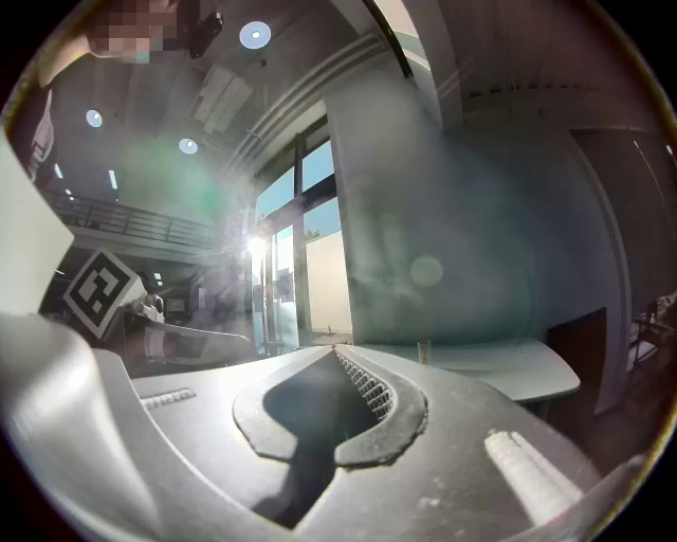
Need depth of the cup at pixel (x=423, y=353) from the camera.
Roughly 62.9 centimetres.
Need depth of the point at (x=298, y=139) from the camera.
Roughly 275.1 centimetres.
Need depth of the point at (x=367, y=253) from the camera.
Roughly 133.6 centimetres.
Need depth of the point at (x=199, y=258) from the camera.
Roughly 340.1 centimetres.
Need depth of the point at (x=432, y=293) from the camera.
Roughly 101.7 centimetres.
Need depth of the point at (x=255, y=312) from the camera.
Roughly 275.4 centimetres.
